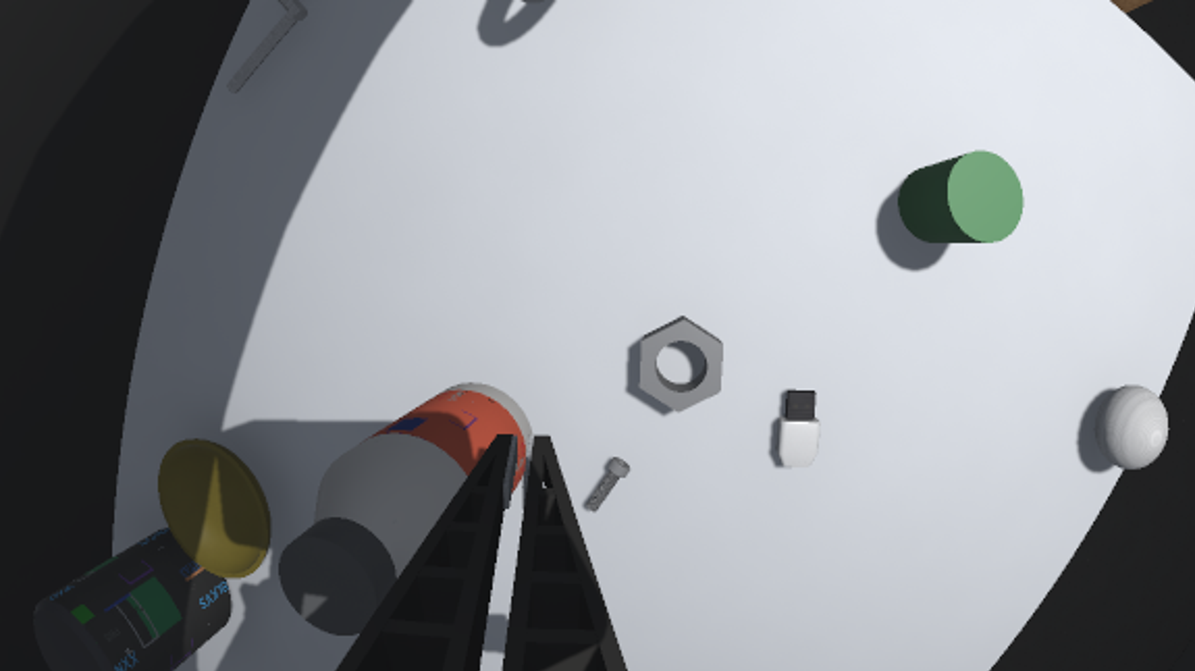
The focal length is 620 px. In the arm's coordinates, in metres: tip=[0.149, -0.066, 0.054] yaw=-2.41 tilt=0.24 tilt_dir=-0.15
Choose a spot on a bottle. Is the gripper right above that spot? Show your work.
Bottle: at (391, 503)
Where the gripper would land: (592, 355)
Error right in the picture: about -0.042 m
Error up in the picture: about -0.026 m
Picture right, in the arm's axes = (cos(yaw), sin(yaw)) = (cos(-2.41), sin(-2.41)) = (-0.744, -0.668)
Picture up, in the arm's axes = (-sin(yaw), cos(yaw)) = (0.668, -0.744)
Move = error right * picture right + error up * picture up = -0.042 * (-0.744, -0.668) + (-0.026) * (0.668, -0.744) = (0.014, 0.047) m
New position = tip + move = (0.149, -0.066) + (0.014, 0.047) = (0.163, -0.019) m
Length of the move = sqrt(0.014^2 + 0.047^2) = 0.049 m
Lined up (within 0.02 m)? 0.049 >= 0.02, so no
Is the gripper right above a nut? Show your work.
Nut: at (686, 389)
Where the gripper would land: (592, 355)
Error right in the picture: about 0.041 m
Error up in the picture: about -0.010 m
Picture right, in the arm's axes = (cos(yaw), sin(yaw)) = (cos(-2.41), sin(-2.41)) = (-0.744, -0.668)
Picture up, in the arm's axes = (-sin(yaw), cos(yaw)) = (0.668, -0.744)
Move = error right * picture right + error up * picture up = 0.041 * (-0.744, -0.668) + (-0.010) * (0.668, -0.744) = (-0.037, -0.020) m
New position = tip + move = (0.149, -0.066) + (-0.037, -0.020) = (0.112, -0.086) m
Length of the move = sqrt((-0.037)^2 + (-0.020)^2) = 0.042 m
Lined up (within 0.02 m)? 0.042 >= 0.02, so no
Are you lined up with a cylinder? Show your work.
Cylinder: at (963, 200)
Where the gripper would land: (592, 355)
Error right in the picture: about 0.135 m
Error up in the picture: about 0.070 m
Picture right, in the arm's axes = (cos(yaw), sin(yaw)) = (cos(-2.41), sin(-2.41)) = (-0.744, -0.668)
Picture up, in the arm's axes = (-sin(yaw), cos(yaw)) = (0.668, -0.744)
Move = error right * picture right + error up * picture up = 0.135 * (-0.744, -0.668) + 0.070 * (0.668, -0.744) = (-0.054, -0.142) m
New position = tip + move = (0.149, -0.066) + (-0.054, -0.142) = (0.095, -0.208) m
Length of the move = sqrt((-0.054)^2 + (-0.142)^2) = 0.152 m
Lined up (within 0.02 m)? 0.152 >= 0.02, so no
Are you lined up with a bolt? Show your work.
Bolt: at (607, 482)
Where the gripper would land: (592, 355)
Error right in the picture: about 0.009 m
Error up in the picture: about -0.054 m
Picture right, in the arm's axes = (cos(yaw), sin(yaw)) = (cos(-2.41), sin(-2.41)) = (-0.744, -0.668)
Picture up, in the arm's axes = (-sin(yaw), cos(yaw)) = (0.668, -0.744)
Move = error right * picture right + error up * picture up = 0.009 * (-0.744, -0.668) + (-0.054) * (0.668, -0.744) = (-0.043, 0.034) m
New position = tip + move = (0.149, -0.066) + (-0.043, 0.034) = (0.106, -0.032) m
Length of the move = sqrt((-0.043)^2 + 0.034^2) = 0.055 m
Lined up (within 0.02 m)? 0.055 >= 0.02, so no
